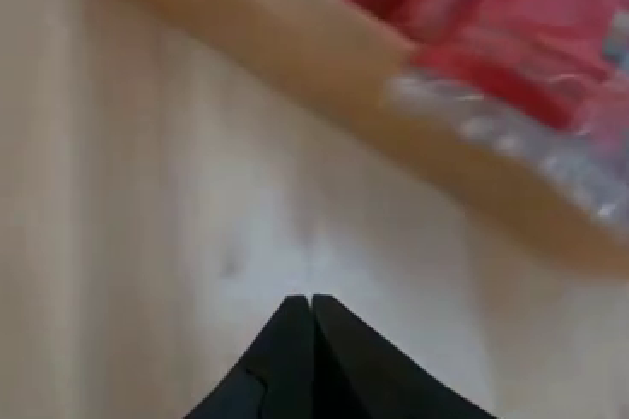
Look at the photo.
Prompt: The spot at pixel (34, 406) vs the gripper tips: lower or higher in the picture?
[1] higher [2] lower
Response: [2]

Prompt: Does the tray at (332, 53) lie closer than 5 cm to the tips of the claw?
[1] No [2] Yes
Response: [1]

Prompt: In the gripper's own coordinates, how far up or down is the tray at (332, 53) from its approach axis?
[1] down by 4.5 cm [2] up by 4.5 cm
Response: [2]

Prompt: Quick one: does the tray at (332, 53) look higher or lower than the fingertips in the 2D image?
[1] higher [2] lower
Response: [1]

